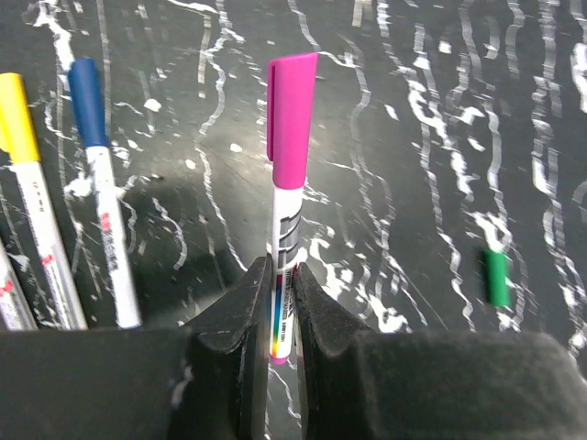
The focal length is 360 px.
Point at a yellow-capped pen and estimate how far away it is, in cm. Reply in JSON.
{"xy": [16, 133], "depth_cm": 16.6}
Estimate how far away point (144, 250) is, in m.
0.193
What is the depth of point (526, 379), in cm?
3.1
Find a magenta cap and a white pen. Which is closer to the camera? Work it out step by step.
Magenta cap: at (292, 73), depth ~ 8.3 cm
White pen: at (84, 84), depth ~ 17.1 cm
Compare the depths: 8.3 < 17.1
Answer: magenta cap
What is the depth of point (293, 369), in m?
0.222
